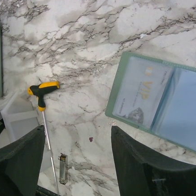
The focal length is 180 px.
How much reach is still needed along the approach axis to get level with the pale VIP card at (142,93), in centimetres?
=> Close to 9.5 centimetres.
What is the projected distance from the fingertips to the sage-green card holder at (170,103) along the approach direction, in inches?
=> Roughly 3.1 inches ahead of the tips.
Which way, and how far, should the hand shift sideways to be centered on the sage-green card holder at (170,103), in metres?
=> Should be 0.126 metres to the right.
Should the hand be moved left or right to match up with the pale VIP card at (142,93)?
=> Right.
